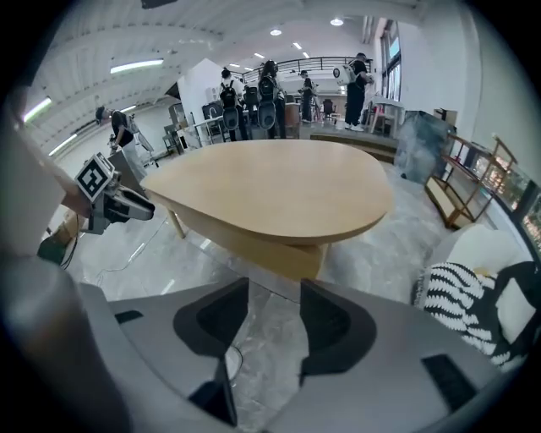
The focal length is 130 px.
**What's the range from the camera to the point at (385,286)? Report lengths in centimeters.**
41.4

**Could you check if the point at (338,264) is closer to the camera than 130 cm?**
Yes.

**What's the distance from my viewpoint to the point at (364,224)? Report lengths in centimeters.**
12.6

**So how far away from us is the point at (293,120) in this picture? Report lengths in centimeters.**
201.5

